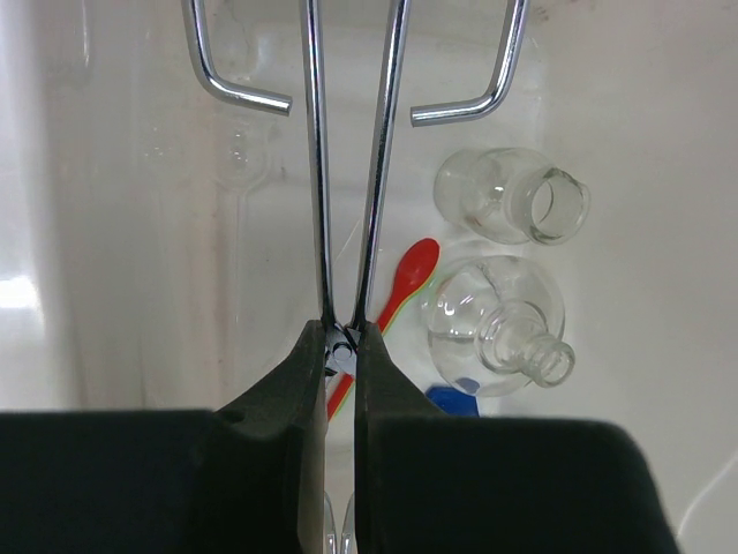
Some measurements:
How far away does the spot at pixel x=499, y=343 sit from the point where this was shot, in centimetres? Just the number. 21.9
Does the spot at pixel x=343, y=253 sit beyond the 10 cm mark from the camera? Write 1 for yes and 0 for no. 1
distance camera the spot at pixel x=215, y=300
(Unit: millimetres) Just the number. 243
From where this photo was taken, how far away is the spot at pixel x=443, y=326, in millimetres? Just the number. 236
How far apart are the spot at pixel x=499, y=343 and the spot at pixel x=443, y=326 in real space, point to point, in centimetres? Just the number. 3.1
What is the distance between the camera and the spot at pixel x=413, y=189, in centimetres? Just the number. 25.5
